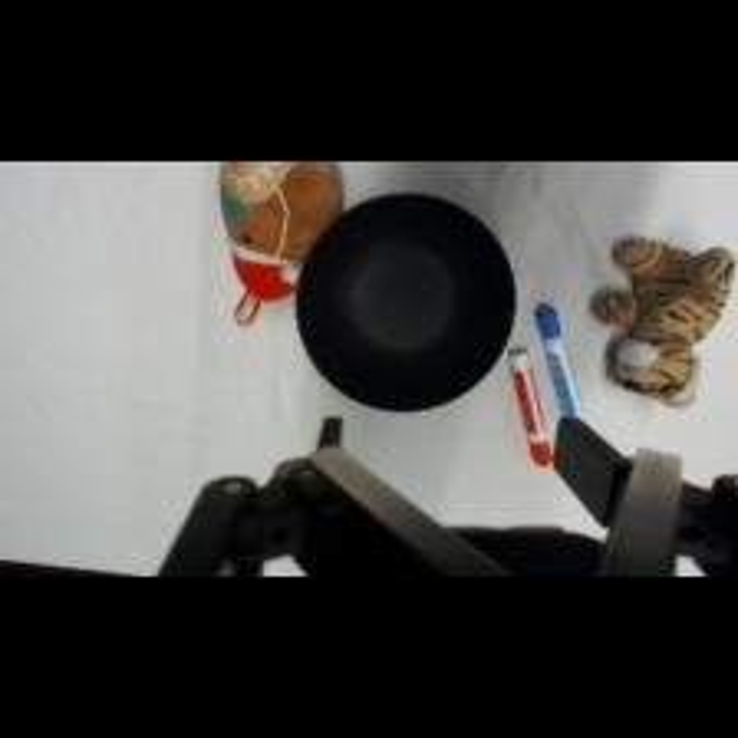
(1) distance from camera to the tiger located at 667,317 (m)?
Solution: 0.310 m
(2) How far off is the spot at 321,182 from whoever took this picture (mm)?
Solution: 293 mm
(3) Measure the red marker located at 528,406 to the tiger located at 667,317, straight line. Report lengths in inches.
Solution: 5.2 in
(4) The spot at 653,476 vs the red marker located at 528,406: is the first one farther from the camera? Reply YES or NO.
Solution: NO
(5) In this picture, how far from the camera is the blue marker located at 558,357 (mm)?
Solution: 372 mm
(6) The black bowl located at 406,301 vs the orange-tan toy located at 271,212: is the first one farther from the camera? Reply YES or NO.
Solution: YES
